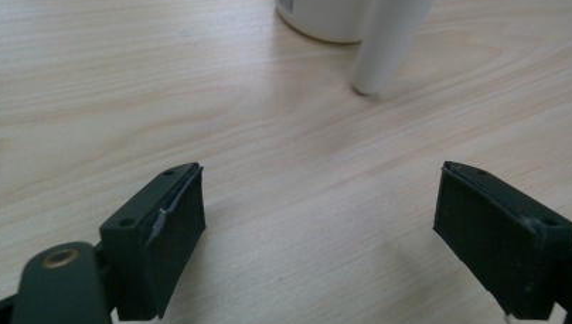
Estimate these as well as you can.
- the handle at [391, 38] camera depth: 5in.
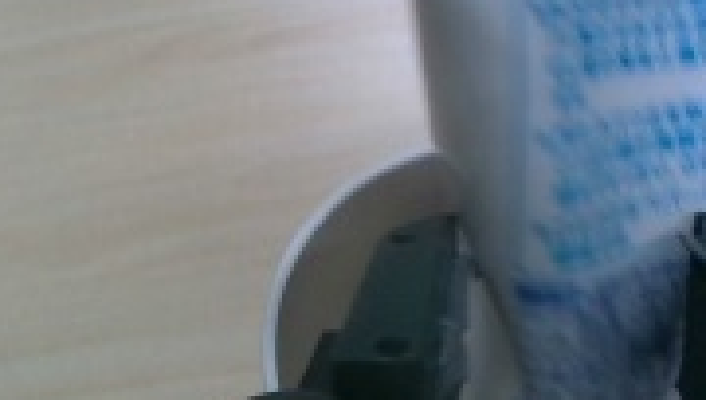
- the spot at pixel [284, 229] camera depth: 10in.
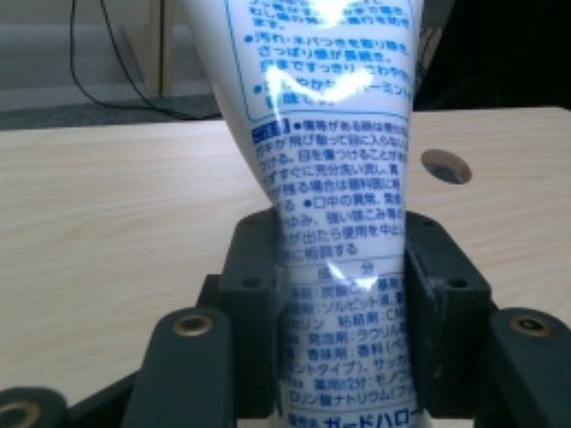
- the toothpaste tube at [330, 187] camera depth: 3in.
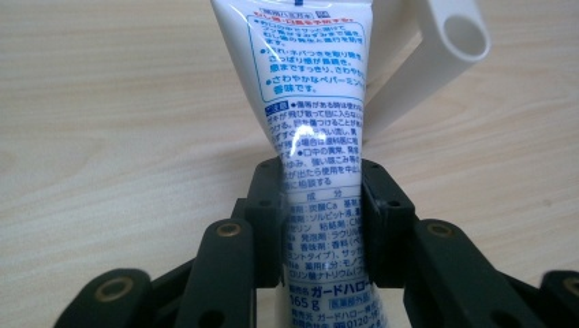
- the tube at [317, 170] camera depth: 3in.
